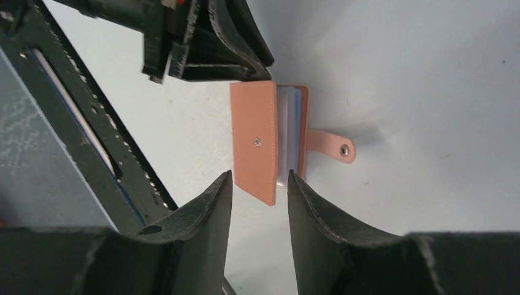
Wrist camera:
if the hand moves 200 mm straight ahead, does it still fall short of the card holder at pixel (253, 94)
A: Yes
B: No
B

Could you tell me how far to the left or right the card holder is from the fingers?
left: 6 mm

